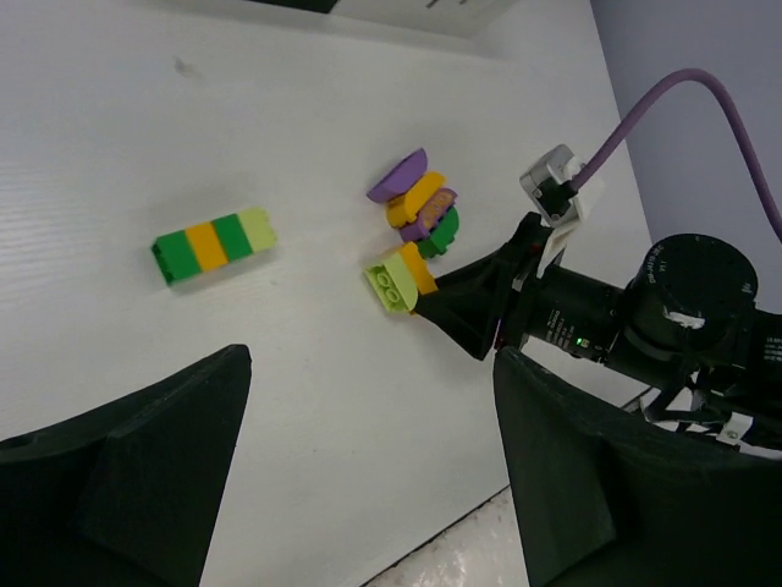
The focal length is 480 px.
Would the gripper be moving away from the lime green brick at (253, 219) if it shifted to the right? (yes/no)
yes
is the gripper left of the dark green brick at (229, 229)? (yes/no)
no
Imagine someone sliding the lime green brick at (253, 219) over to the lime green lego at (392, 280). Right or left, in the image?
right
